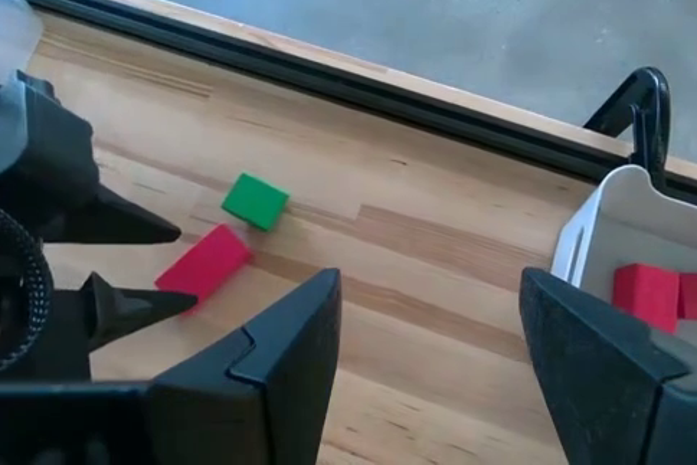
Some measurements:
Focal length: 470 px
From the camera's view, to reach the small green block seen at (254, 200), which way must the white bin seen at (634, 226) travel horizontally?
left

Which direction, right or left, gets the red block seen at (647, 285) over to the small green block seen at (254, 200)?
left

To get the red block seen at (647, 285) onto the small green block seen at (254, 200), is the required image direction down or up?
up

